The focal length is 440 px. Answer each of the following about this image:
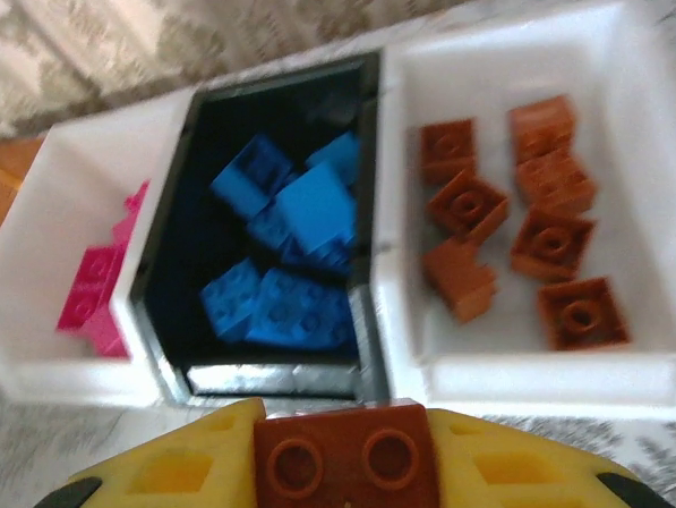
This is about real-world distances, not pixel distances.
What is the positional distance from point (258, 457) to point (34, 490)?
28.7 cm

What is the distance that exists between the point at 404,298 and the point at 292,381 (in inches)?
2.87

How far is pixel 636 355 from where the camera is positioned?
161 mm

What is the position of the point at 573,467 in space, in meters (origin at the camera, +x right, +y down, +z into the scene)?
(0.034, 0.031, 0.063)

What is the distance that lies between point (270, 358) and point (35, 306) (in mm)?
176

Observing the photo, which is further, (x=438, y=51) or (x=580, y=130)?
(x=580, y=130)

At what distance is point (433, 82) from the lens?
241 mm

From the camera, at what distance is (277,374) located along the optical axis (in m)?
0.209

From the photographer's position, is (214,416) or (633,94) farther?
(633,94)

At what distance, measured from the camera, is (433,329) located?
0.235 meters

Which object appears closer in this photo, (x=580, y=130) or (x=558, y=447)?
(x=558, y=447)

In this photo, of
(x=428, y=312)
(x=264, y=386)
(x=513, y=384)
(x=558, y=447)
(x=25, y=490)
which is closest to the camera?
(x=558, y=447)

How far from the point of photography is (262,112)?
272 millimetres

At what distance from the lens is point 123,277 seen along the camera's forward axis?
0.220m

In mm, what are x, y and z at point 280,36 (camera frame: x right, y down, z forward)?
(-52, -195, 398)

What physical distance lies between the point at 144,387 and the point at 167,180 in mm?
112

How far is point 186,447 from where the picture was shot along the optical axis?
0.237ft

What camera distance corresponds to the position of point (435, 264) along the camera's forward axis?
0.705 ft

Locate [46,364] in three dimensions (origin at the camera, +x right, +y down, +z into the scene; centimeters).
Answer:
(-16.9, 6.4, 25.5)

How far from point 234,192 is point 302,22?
0.687 feet

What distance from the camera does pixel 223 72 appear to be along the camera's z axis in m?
0.430

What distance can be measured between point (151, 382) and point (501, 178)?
0.226 m

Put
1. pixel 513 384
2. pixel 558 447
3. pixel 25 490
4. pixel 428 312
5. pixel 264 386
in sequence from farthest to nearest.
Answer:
pixel 25 490 > pixel 428 312 > pixel 264 386 > pixel 513 384 > pixel 558 447
